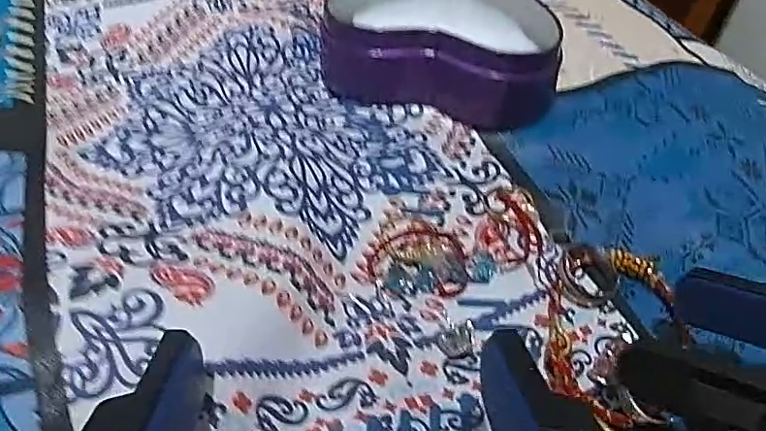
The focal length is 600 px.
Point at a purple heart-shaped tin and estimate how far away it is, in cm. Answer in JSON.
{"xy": [451, 38], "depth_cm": 22.0}
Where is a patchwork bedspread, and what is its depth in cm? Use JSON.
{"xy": [42, 125], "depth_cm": 20.5}
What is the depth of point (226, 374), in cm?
13.6
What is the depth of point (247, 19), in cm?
28.6
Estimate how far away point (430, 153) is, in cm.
22.7
